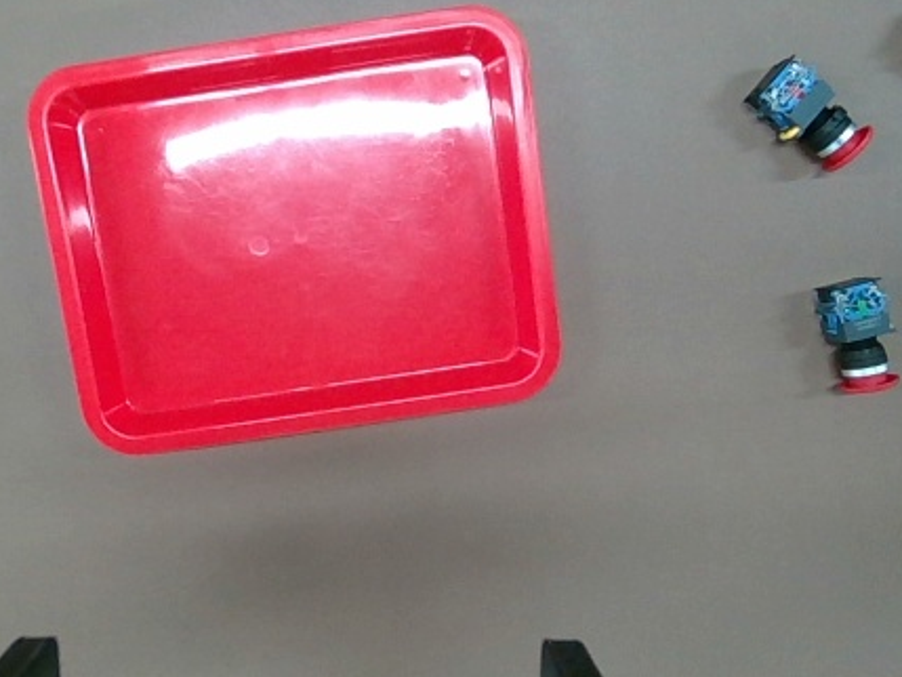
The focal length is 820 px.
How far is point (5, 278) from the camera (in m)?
0.586
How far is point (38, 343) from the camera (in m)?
0.593
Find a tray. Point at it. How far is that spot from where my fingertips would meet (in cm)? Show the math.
Where the fingertips would meet: pixel (302, 657), depth ≈ 16.4 cm
Tray: pixel (297, 223), depth ≈ 58.0 cm
Forward = object depth − fingertip depth = 58.0 − 16.4 = 41.6 cm
Right of the fingertips ≈ -2.9 cm
Down from the fingertips ≈ -15.2 cm
Total distance = √(forward² + right² + down²) = √(41.6² + (-2.9)² + (-15.2)²) = 44.4 cm
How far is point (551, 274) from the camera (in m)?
0.557
